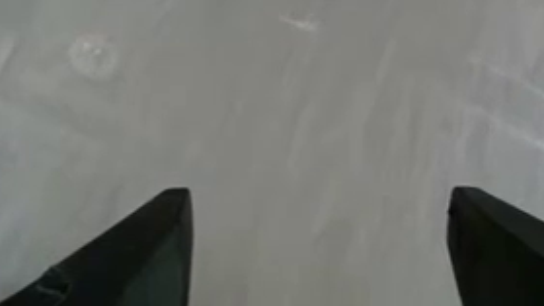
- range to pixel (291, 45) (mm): 176
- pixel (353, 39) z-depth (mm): 185
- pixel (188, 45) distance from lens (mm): 164
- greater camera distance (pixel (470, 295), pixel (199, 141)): pixel (199, 141)
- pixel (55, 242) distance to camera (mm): 139
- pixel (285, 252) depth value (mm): 159
